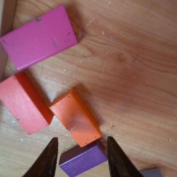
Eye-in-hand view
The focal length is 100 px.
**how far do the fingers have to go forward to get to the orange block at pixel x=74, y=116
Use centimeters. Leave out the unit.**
2

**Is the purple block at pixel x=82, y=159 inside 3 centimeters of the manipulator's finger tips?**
Nope

